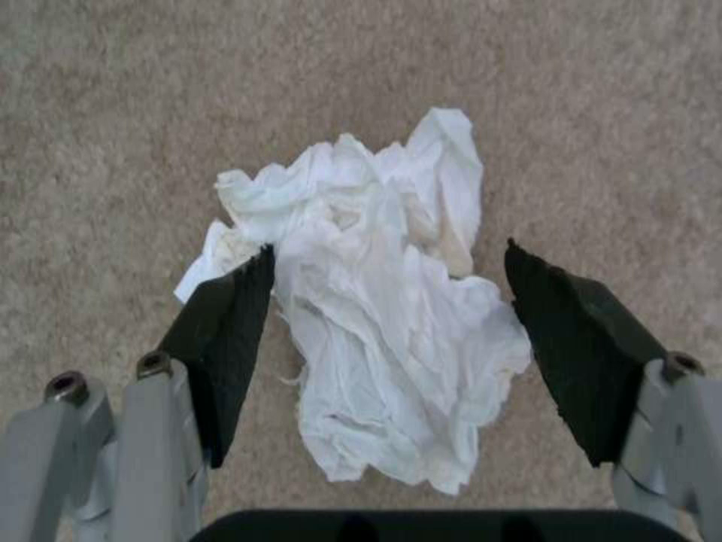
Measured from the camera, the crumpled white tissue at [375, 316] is 11.8 cm away.
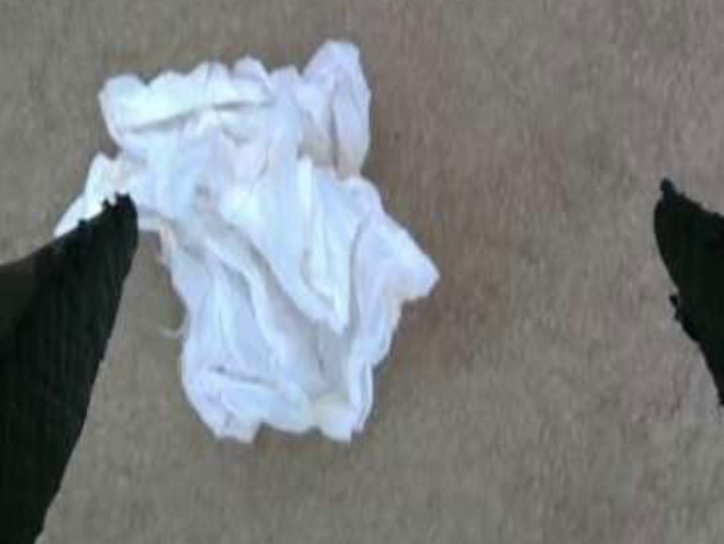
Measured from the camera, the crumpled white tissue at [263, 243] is 20.1 cm away.
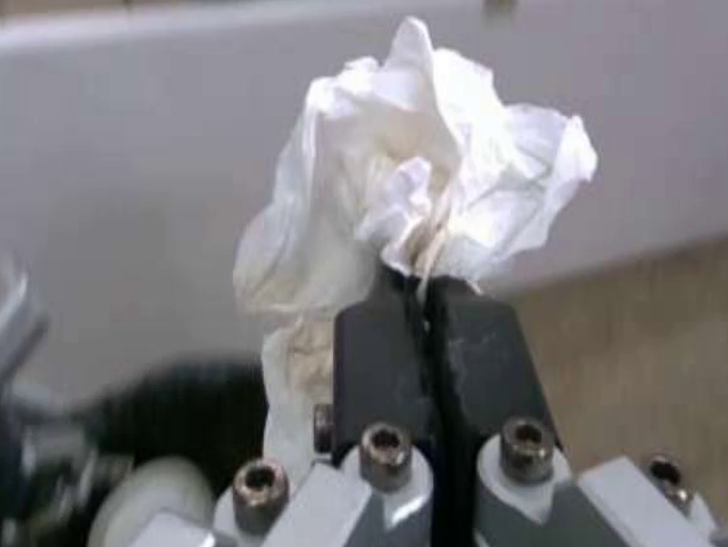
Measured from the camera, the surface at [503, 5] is 74.6 cm away.
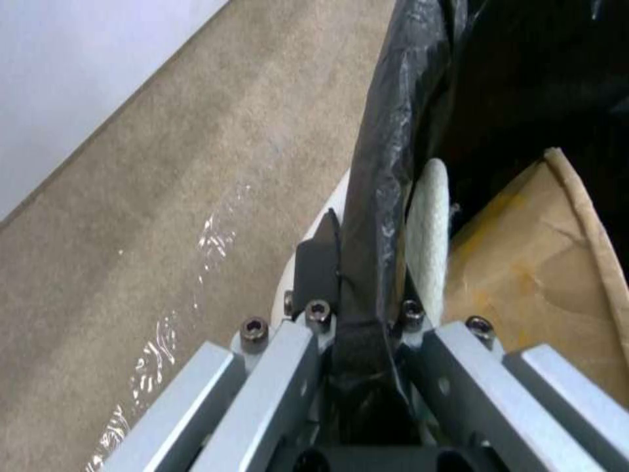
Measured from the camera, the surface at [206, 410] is 7.4 cm away.
